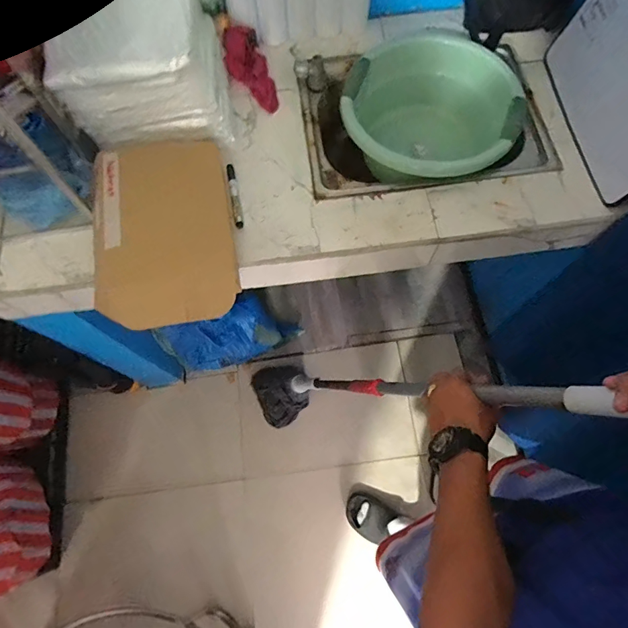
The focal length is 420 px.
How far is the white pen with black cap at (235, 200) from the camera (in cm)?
79.0
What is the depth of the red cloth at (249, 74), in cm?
87.1
